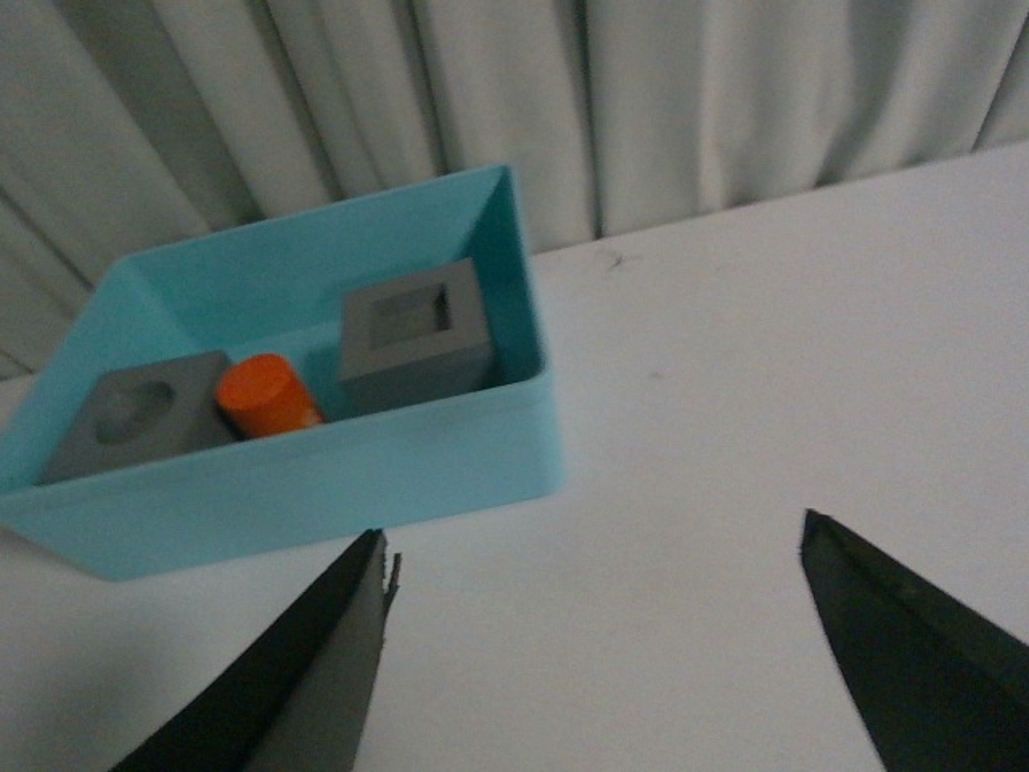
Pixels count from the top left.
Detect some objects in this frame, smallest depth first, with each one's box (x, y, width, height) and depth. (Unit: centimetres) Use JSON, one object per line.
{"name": "orange cylinder", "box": [215, 354, 110, 83], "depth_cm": 37.1}
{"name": "gray block", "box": [339, 259, 156, 154], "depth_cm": 38.4}
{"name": "gray block", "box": [40, 351, 196, 133], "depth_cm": 39.8}
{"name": "gray curtain", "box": [0, 0, 1029, 376], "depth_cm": 44.5}
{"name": "light blue bin", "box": [0, 166, 563, 413], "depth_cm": 51.8}

